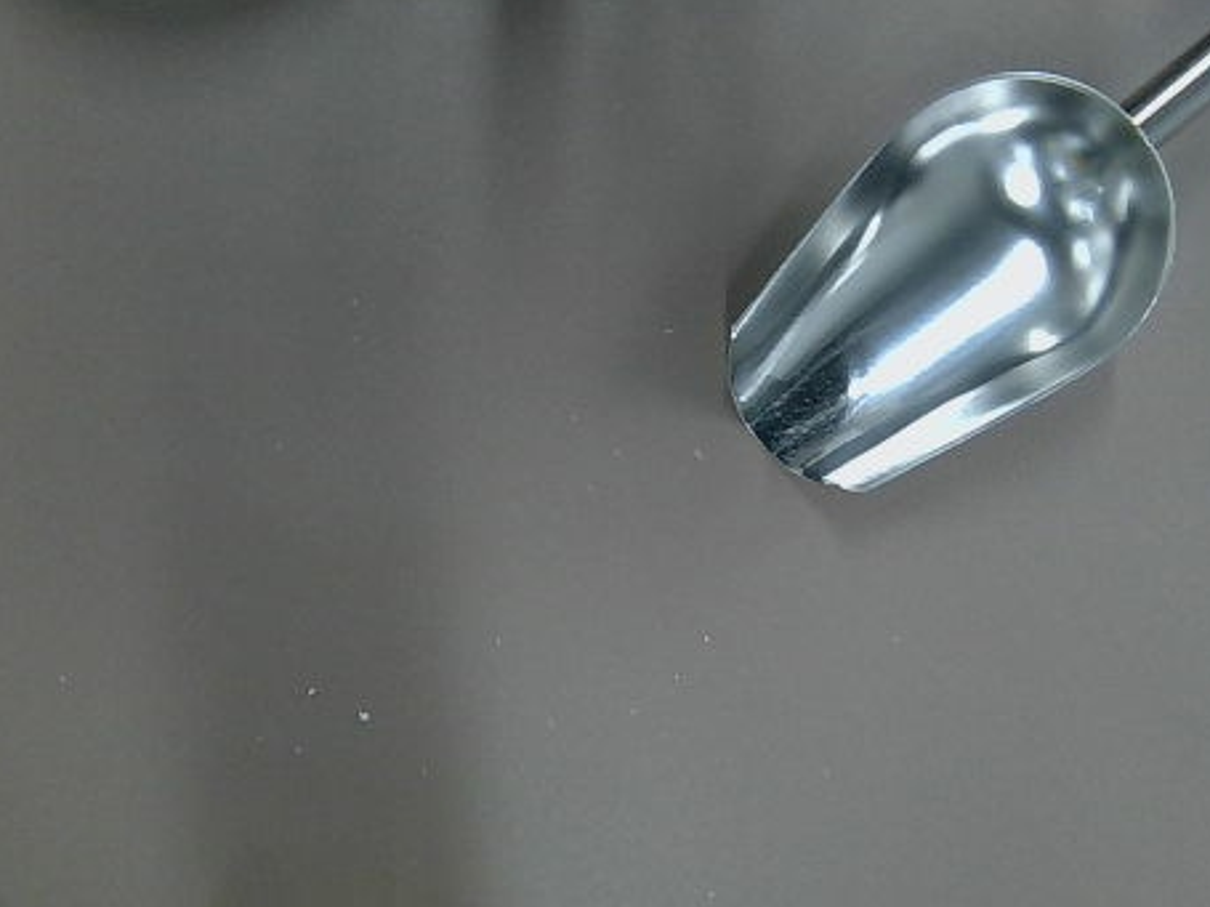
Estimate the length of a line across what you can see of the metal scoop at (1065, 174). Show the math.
Real span ≈ 8.5 cm
Edge pixels: (974, 83), (1164, 273)
Span in the image = √((1164 − 974)² + (273 − 83)²) = 269 px
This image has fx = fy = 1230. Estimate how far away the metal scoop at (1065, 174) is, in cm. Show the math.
Depth = focal length × real span ÷ span in the image = 1230 × 8.5 ÷ 269 = 38.9 cm
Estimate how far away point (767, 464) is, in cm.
42.0
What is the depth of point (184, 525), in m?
0.413
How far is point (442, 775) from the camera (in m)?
0.417
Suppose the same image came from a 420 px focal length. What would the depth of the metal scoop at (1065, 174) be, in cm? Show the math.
Depth = focal length × real span ÷ span in the image = 420 × 8.5 ÷ 269 = 13.3 cm
